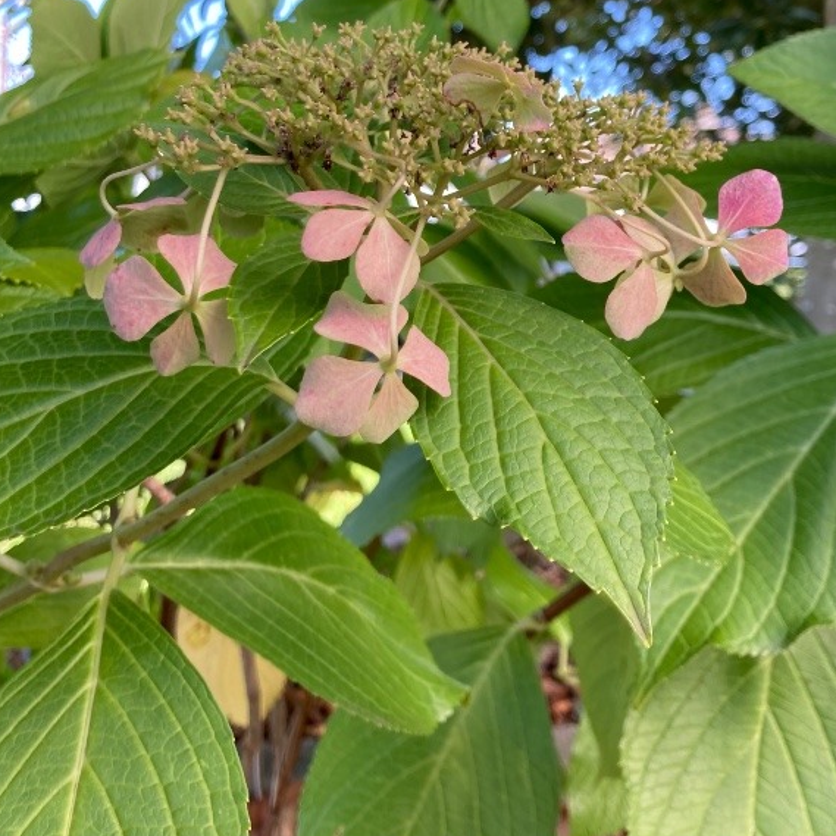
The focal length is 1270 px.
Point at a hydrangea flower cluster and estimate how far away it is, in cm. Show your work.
Pixel: (412, 190)
Edge pixels: (88, 243), (776, 184)
Size in the image = sqrt((776 - 88)^2 + (243 - 184)^2) = 691 px
Actual size: about 16.4 cm
Distance from the camera = focal length * actual size / size in the image = 1270 * 16.4 / 691 = 30.1 cm
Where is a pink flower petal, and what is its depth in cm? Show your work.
Pixel: (360, 323)
Edge pixels: (322, 315), (401, 329)
Size in the image = sqrt((401 - 322)^2 + (329 - 315)^2) = 80 px
Actual size: about 1.7 cm
Distance from the camera = focal length * actual size / size in the image = 1270 * 1.7 / 80 = 27.0 cm
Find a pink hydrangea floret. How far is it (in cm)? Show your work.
Pixel: (368, 379)
Edge pixels: (316, 426), (412, 326)
Size in the image = sqrt((412 - 316)^2 + (426 - 326)^2) = 139 px
Actual size: about 3.0 cm
Distance from the camera = focal length * actual size / size in the image = 1270 * 3.0 / 139 = 27.4 cm
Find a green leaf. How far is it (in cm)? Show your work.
Pixel: (548, 435)
Edge pixels: (442, 285), (648, 632)
Size in the image = sqrt((648 - 442)^2 + (632 - 285)^2) = 404 px
Actual size: about 8.8 cm
Distance from the camera = focal length * actual size / size in the image = 1270 * 8.8 / 404 = 27.7 cm
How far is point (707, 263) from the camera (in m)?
0.302
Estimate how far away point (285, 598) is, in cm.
38.4
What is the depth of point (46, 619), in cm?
42.9
